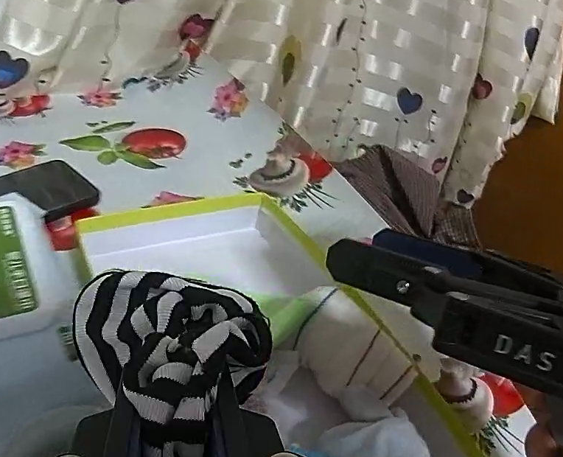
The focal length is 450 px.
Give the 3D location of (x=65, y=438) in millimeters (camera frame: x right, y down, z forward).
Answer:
(-78, 79, 143)

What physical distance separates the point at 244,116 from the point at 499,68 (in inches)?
22.16

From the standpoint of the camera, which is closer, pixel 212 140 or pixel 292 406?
pixel 292 406

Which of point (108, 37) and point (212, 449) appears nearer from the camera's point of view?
point (212, 449)

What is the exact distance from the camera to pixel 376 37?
2.322 feet

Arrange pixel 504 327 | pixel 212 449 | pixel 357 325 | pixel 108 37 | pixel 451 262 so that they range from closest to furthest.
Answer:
pixel 212 449 → pixel 504 327 → pixel 451 262 → pixel 357 325 → pixel 108 37

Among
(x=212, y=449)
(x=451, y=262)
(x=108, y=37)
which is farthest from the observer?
(x=108, y=37)

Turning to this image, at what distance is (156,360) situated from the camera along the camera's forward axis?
100mm

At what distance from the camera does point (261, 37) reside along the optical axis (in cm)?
59.8

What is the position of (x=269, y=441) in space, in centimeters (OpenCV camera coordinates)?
(-0.1, 4.3, 8.6)

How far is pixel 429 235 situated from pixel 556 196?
42.6 cm

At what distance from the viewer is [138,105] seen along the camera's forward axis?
0.53m

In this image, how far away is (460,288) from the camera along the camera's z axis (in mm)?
153

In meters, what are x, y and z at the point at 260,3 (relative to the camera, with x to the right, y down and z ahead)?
(-0.014, -0.303, 0.560)

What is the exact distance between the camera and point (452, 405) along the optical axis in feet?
0.93

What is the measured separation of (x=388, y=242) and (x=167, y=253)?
0.16 meters

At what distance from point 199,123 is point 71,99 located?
17.1 centimetres

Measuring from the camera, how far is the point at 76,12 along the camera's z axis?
0.42m

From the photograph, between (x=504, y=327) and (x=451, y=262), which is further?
(x=451, y=262)

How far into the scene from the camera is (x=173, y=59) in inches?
21.84

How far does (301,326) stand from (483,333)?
0.417ft

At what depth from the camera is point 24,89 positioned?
1.513 ft

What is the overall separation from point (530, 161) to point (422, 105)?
0.989 ft
